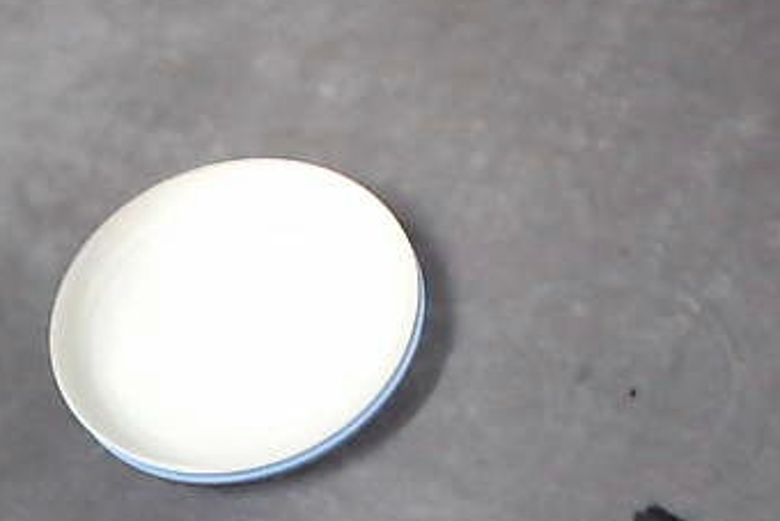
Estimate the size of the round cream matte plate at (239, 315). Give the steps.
Real size ~ 20.0 cm
Opposite edges: (73, 409), (401, 230)
Size in the image = sqrt((401 - 73)**2 + (409 - 230)**2) = 374 px
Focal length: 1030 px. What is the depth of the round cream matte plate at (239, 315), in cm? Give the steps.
Depth = focal length * real size / size in the image = 1030 * 20.0 / 374 = 55.1 cm
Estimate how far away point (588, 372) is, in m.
0.501
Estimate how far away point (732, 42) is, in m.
0.610
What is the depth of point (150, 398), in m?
0.555
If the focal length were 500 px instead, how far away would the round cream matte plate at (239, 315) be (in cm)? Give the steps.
Depth = focal length * real size / size in the image = 500 * 20.0 / 374 = 26.7 cm
